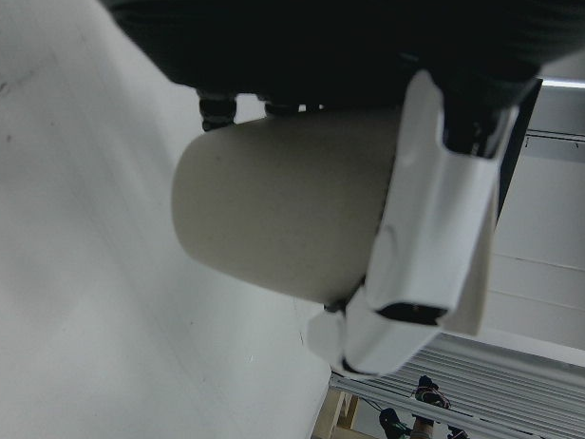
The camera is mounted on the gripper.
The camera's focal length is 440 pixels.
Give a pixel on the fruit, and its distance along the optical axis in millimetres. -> not found
